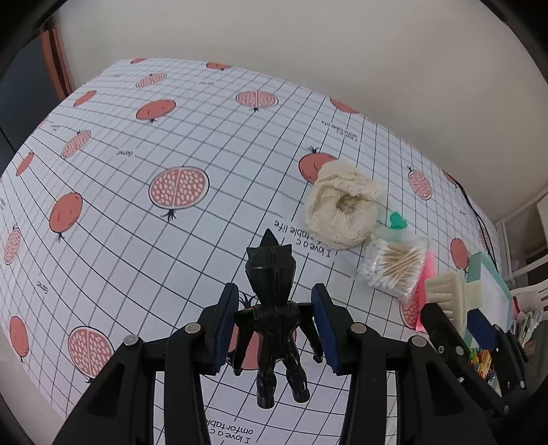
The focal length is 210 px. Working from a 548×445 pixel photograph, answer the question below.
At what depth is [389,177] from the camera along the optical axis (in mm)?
285

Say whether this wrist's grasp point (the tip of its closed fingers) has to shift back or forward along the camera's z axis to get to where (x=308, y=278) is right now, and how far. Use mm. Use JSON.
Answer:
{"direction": "forward", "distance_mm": 71}

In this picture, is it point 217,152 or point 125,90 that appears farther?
point 125,90

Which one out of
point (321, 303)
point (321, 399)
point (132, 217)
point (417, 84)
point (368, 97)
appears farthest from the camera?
point (368, 97)

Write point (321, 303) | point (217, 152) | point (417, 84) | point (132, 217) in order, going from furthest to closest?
point (417, 84) → point (217, 152) → point (132, 217) → point (321, 303)

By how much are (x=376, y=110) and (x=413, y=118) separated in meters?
0.09

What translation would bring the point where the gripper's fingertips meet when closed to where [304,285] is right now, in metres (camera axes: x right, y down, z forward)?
(0.031, 0.014, 0.068)

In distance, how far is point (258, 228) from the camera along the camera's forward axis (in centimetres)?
21.3

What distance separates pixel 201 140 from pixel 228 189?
9.1cm

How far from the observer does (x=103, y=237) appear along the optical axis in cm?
17.7

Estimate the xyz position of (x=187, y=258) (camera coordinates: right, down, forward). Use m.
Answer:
(-0.081, 0.022, 0.188)

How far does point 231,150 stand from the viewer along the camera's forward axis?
0.812 feet

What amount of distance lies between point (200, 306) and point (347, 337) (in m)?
0.14

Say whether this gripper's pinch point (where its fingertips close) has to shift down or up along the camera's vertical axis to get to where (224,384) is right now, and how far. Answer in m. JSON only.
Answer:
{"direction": "down", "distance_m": 0.098}

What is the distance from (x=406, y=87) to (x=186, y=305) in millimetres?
545

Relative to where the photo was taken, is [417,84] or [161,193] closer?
[161,193]

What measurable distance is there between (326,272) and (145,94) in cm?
43.2

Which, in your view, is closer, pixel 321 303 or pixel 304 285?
pixel 321 303

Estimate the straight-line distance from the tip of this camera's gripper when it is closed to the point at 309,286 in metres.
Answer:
0.08

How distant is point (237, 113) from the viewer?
0.28m

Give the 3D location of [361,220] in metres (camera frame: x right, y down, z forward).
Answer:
(0.092, -0.015, 0.205)

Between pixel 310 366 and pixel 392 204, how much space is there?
0.23m

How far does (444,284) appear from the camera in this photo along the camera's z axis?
4.08 inches

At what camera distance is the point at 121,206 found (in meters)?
0.19

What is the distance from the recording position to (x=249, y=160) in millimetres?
246

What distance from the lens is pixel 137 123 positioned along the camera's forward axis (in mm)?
246

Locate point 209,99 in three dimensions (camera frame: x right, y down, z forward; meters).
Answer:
(-0.107, -0.227, 0.288)
